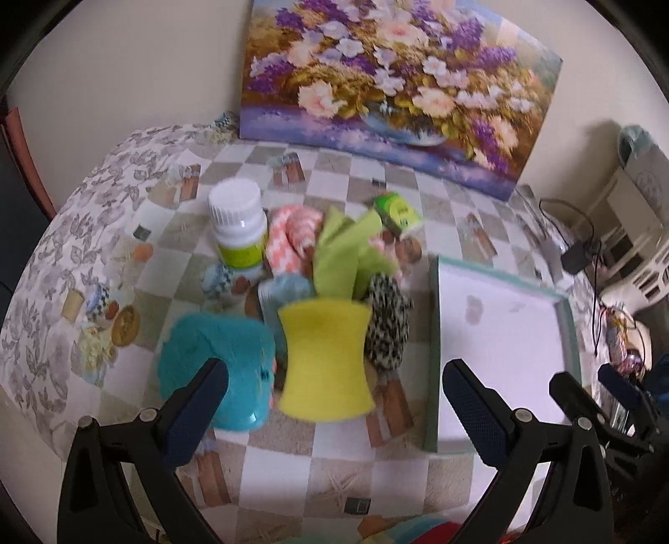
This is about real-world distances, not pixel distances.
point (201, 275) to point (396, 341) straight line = 230 mm.
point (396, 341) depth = 232 mm.
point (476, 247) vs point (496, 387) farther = Point (476, 247).
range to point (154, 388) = 204 mm.
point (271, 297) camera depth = 243 mm.
